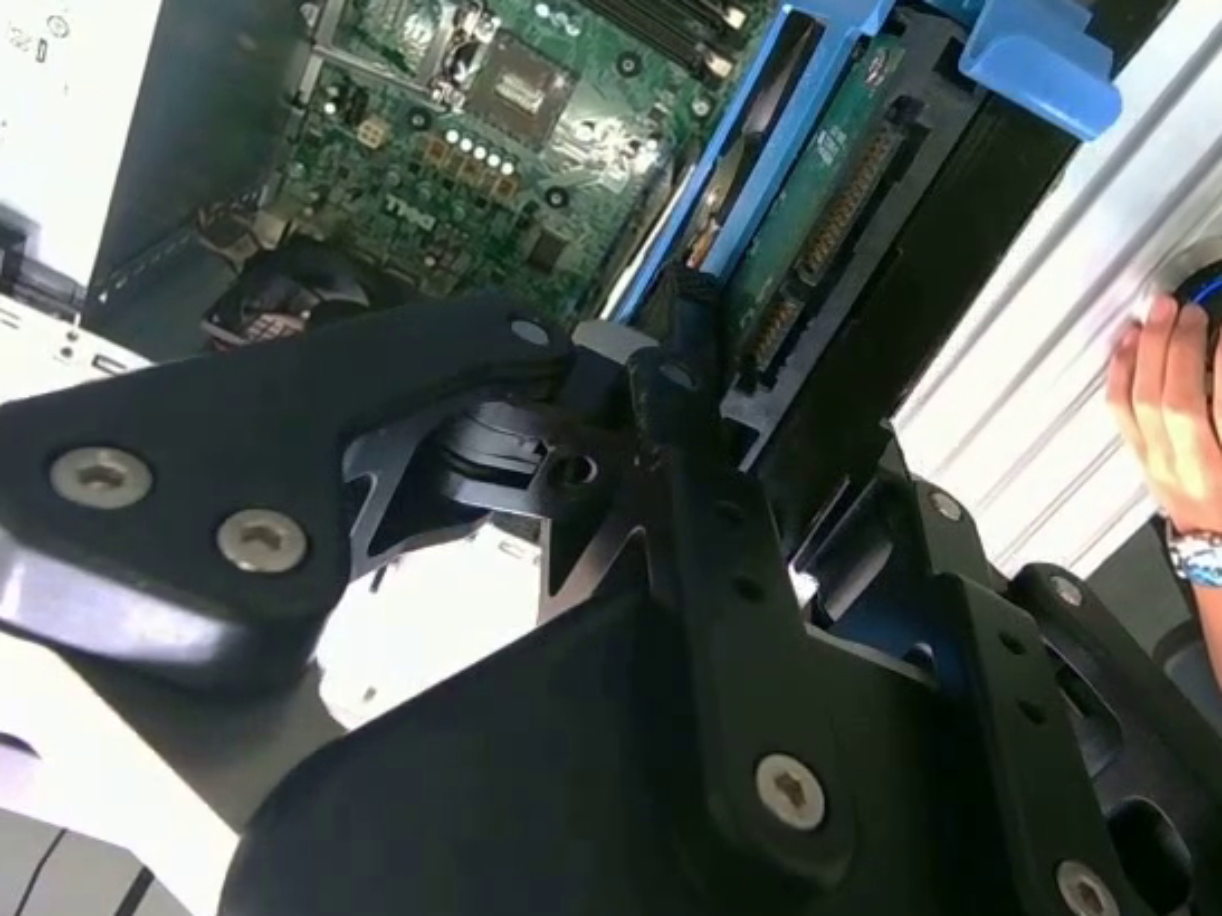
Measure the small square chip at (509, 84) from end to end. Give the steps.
Real span ≈ 4.0 cm
Edge pixels: (481, 68), (559, 112)
Span in the image = √((559 − 481)² + (112 − 68)²) = 90 px
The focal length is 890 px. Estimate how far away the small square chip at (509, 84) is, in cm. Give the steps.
Depth = focal length × real span / span in the image = 890 × 4.0 / 90 = 39.6 cm
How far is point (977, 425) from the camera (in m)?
0.530
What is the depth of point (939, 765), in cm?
8.1
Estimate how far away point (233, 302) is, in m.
0.347
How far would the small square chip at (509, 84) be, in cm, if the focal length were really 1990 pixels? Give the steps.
Depth = focal length × real span / span in the image = 1990 × 4.0 / 90 = 88.4 cm
